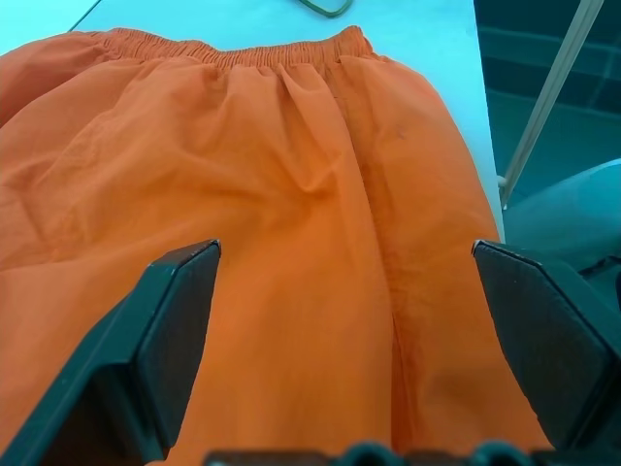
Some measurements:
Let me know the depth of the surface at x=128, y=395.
0.061 m
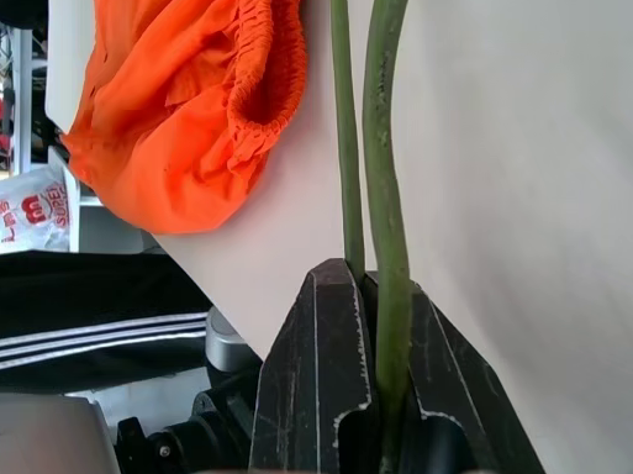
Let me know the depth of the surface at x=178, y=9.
0.192 m
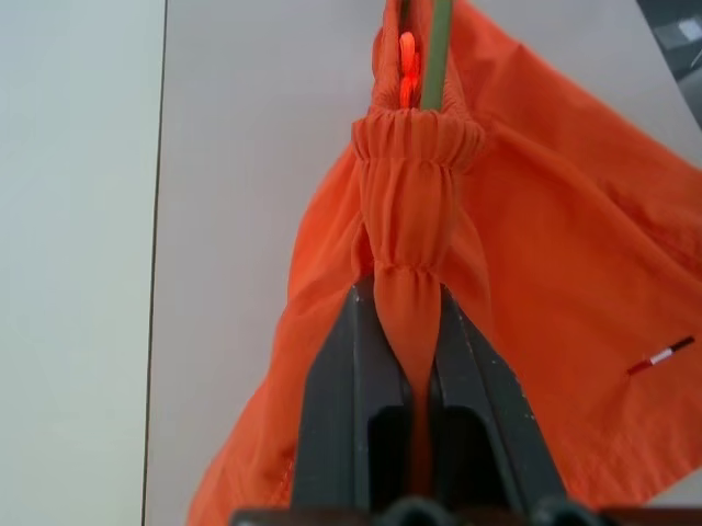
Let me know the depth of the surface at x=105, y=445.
0.281 m
